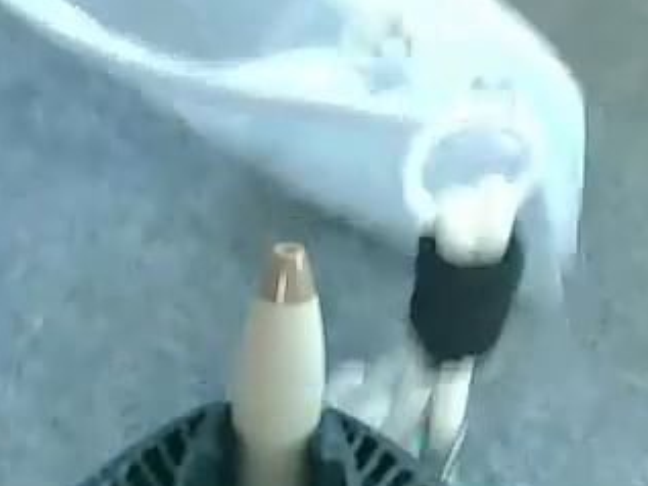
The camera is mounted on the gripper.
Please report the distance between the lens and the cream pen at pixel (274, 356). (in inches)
4.4 inches
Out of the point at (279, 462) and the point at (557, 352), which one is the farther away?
the point at (557, 352)
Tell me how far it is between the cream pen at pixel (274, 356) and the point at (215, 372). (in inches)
7.7 inches
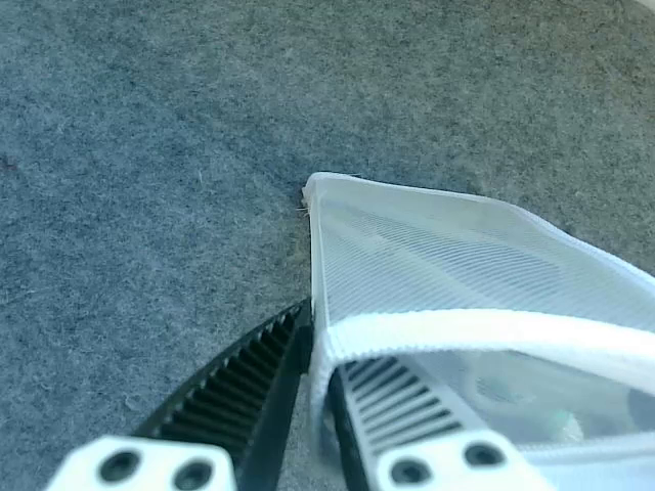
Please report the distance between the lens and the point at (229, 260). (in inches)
10.9 inches
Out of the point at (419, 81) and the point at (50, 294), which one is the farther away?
the point at (419, 81)
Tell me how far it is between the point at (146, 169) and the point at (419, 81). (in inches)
7.7 inches
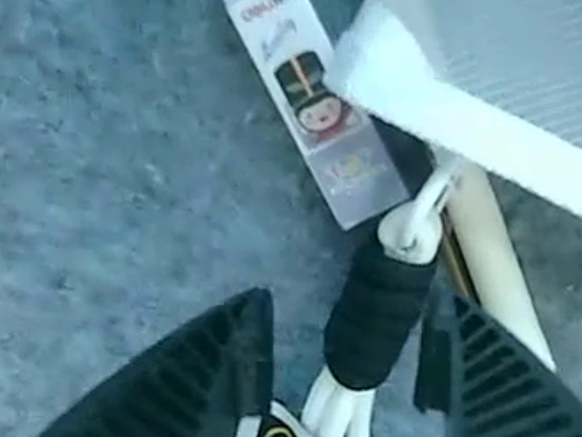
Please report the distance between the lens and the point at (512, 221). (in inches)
6.9 inches
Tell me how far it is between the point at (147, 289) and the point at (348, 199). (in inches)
2.2 inches
